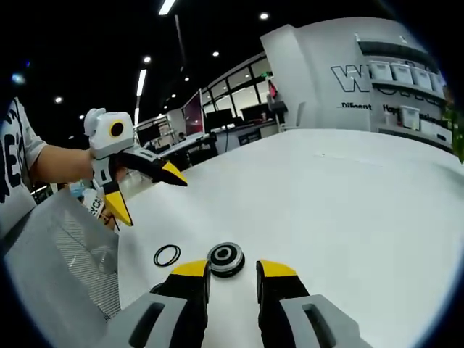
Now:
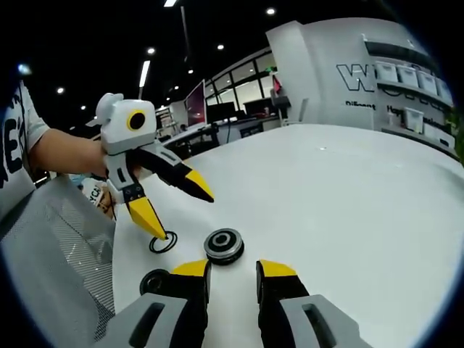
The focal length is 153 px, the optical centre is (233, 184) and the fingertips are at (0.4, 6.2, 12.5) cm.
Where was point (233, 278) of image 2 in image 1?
[234, 288]
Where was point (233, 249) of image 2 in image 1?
[234, 263]
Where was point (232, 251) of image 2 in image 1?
[233, 264]
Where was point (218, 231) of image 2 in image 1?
[220, 245]
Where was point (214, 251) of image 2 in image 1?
[217, 265]
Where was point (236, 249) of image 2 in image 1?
[237, 262]
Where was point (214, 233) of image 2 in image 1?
[215, 247]
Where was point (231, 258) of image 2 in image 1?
[232, 271]
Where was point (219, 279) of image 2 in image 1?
[220, 289]
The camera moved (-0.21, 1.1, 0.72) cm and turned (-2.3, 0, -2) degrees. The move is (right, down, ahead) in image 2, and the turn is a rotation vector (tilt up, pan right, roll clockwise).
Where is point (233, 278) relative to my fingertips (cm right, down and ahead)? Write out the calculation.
Same point in image 1: (234, 288)
Lens distortion: too large to triangulate
Estimated depth: about 13.1 cm
Right of the camera: about 0.0 cm
Down from the camera: about 9.2 cm
Offset = (right, down, depth) - fingertips = (0.0, 9.2, 13.1) - (0.4, 6.2, 12.5) = (-0.4, 3.0, 0.6) cm
Between the fingers? no
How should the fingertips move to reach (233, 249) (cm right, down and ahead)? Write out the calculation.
Same point in image 1: (234, 263)
Lens distortion: small
With the camera's turn undone = (234, 263) rotated by (2.3, 0, 2) degrees = (231, 255)
Shift in y = 255 - 249 = 6 px, too small to triangulate
Estimated depth: about 14.4 cm
Right of the camera: about 0.0 cm
Down from the camera: about 6.5 cm
Offset = (right, down, depth) - fingertips = (0.0, 6.5, 14.4) - (0.4, 6.2, 12.5) = (-0.4, 0.3, 1.9) cm
Between the fingers? no
